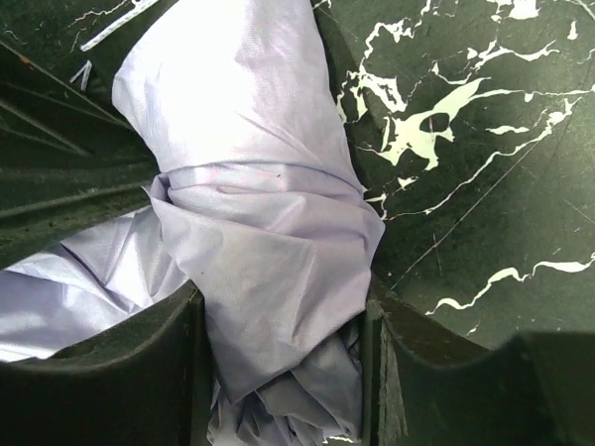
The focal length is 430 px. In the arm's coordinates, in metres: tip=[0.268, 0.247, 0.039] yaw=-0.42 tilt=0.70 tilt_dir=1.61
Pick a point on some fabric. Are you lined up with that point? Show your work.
Fabric: pixel (259, 227)
Going straight down, the gripper lands at: (288, 273)
Gap right in the picture: about 0.002 m
Gap up in the picture: about 0.023 m
Picture right, in the arm's axes = (cos(yaw), sin(yaw)) = (cos(-0.42), sin(-0.42)) = (0.913, -0.408)
Picture up, in the arm's axes = (-sin(yaw), cos(yaw)) = (0.408, 0.913)
Move = gap right * picture right + gap up * picture up = 0.002 * (0.913, -0.408) + 0.023 * (0.408, 0.913) = (0.011, 0.020) m
Target = tip + move = (0.268, 0.247) + (0.011, 0.020) = (0.279, 0.267) m
Distance to move = sqrt(0.011^2 + 0.020^2) = 0.023 m
Lined up (within 0.02 m)? 0.023 >= 0.02, so no
